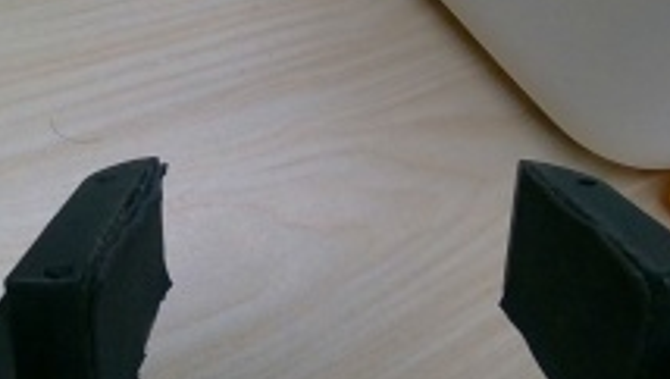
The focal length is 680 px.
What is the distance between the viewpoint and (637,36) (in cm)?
16.6

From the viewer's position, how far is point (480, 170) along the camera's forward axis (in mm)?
196

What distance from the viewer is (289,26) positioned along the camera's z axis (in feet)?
0.692

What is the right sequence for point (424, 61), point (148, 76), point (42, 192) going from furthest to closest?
point (424, 61) → point (148, 76) → point (42, 192)

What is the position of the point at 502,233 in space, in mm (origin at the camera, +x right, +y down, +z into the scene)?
(44, 12, 185)

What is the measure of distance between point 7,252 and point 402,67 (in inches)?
4.89

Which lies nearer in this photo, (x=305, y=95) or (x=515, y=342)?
(x=515, y=342)

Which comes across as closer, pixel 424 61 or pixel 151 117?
pixel 151 117

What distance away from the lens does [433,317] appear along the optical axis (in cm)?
16.8

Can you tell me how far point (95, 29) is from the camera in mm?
195

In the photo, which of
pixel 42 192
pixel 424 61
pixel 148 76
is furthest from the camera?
pixel 424 61

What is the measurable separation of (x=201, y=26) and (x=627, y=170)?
0.437 ft

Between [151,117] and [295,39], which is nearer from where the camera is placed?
[151,117]

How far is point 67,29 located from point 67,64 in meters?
0.013

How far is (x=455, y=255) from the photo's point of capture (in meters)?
0.179

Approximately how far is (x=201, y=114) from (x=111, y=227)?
111mm

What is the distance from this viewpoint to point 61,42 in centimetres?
19.0

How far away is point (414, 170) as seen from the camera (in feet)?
0.626

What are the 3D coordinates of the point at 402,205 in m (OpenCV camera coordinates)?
(0.018, 0.004, 0.184)

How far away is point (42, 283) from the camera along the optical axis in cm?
6.8

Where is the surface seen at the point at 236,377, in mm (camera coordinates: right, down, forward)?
(-22, 42, 150)

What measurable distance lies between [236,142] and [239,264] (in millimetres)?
37

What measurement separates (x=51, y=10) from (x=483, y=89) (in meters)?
0.133
